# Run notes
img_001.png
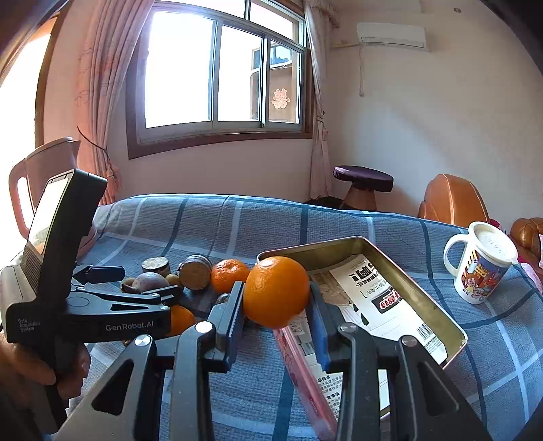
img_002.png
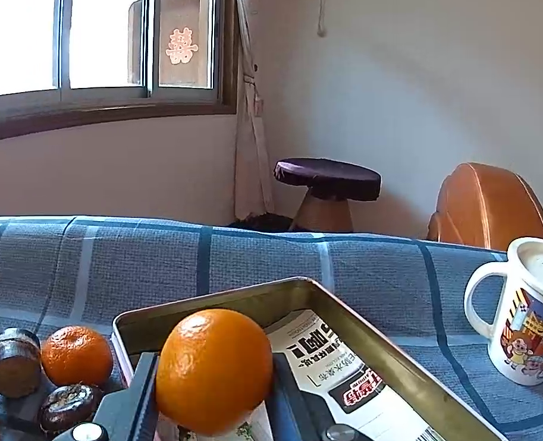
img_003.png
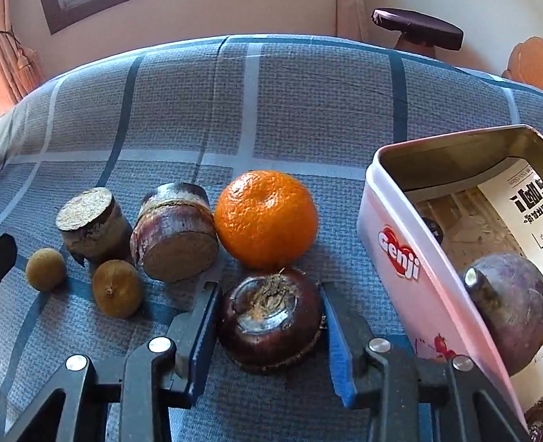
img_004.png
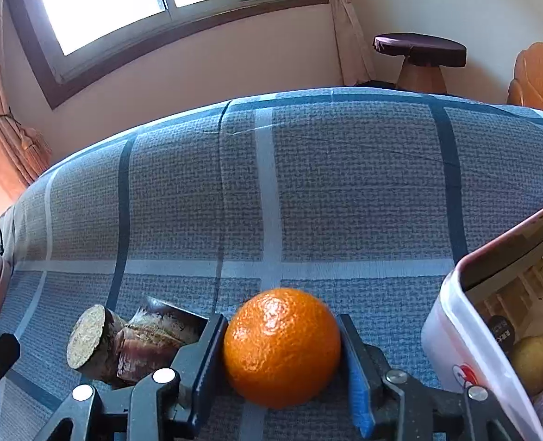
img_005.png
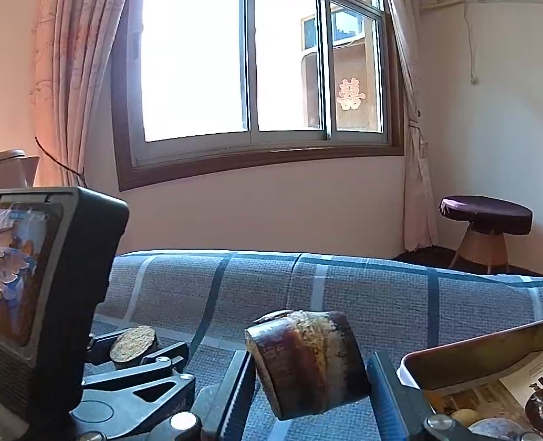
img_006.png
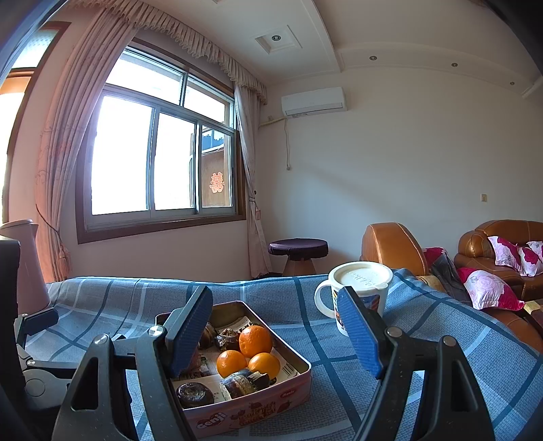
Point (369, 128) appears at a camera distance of 7 ft.
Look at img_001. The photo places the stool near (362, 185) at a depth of 6 ft.
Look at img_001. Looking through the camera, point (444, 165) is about 5 ft away.
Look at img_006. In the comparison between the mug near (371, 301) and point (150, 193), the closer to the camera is the mug near (371, 301).
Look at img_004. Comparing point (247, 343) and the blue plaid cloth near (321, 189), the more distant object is the blue plaid cloth near (321, 189).
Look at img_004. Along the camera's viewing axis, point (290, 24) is 5 ft out.
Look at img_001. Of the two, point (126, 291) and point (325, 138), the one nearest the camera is point (126, 291).
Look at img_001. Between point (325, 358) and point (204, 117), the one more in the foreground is point (325, 358).
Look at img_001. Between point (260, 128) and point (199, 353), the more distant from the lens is point (260, 128).
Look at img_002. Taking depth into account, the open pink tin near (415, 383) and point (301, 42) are 8 ft apart.
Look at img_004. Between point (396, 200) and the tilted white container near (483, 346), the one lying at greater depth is point (396, 200).
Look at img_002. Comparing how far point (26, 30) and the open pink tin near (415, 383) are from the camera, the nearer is the open pink tin near (415, 383).
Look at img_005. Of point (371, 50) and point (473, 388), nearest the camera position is point (473, 388).
